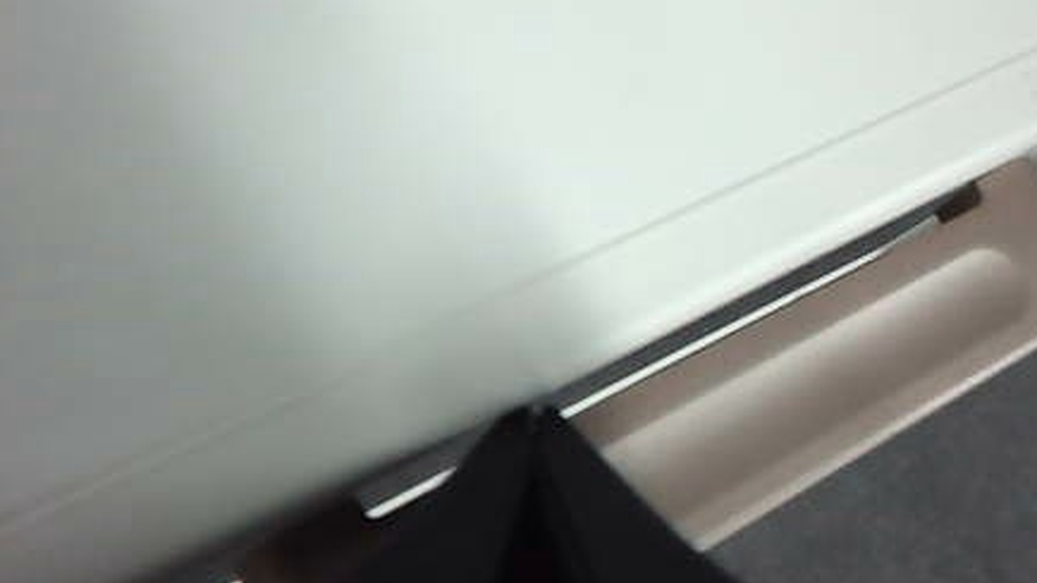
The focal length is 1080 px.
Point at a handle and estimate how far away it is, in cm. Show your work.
Pixel: (873, 354)
Edges: (813, 294), (895, 434)
Size in pixels = √((895 − 813)² + (434 − 294)²) = 162 px
Actual size ≈ 2.3 cm
Distance from the camera = focal length × actual size / size in pixels = 1080 × 2.3 / 162 = 15.3 cm
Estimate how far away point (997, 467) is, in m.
0.37
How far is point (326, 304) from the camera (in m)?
0.12
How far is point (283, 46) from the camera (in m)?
0.12
